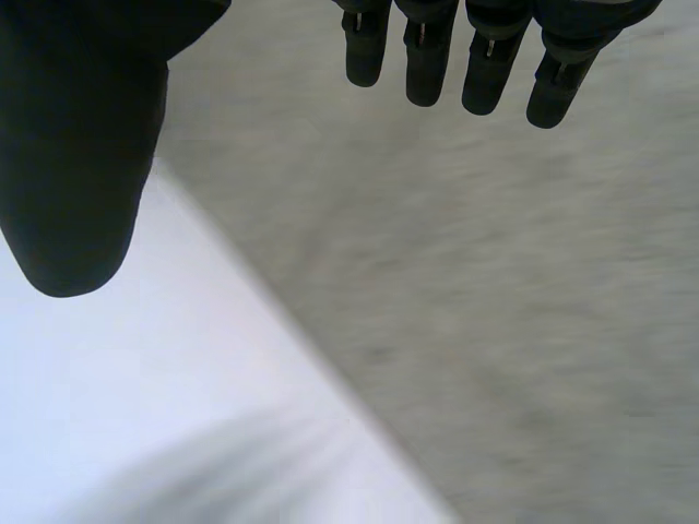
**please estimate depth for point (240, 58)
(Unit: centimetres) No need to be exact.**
About 70 cm.

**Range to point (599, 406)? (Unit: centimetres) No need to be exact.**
About 47 cm.

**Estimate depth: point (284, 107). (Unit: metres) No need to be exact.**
Around 0.66 m.

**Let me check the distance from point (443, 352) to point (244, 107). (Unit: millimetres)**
Just about 487 mm.

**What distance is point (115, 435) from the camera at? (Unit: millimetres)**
305 mm, roughly.

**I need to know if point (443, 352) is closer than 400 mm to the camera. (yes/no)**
No.

